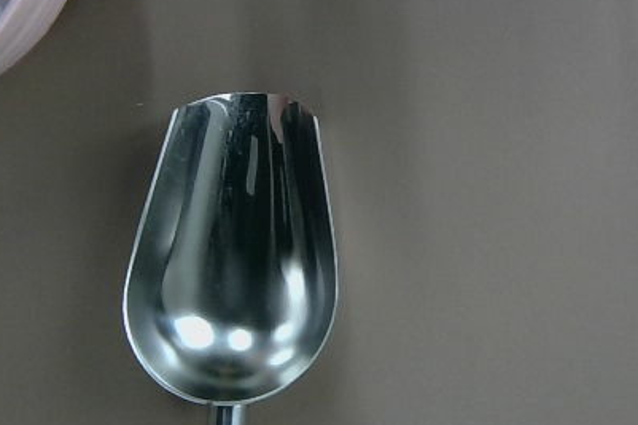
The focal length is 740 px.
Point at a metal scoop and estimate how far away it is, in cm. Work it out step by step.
Position in the image: (231, 271)
Endpoints: (126, 327), (330, 327)
Span in the image = 330 − 126 = 204 px
Real span ≈ 9.4 cm
Depth = focal length × real span ÷ span in the image = 740 × 9.4 ÷ 204 = 34.1 cm
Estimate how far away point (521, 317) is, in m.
0.380
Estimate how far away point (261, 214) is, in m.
0.356
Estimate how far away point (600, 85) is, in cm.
37.9
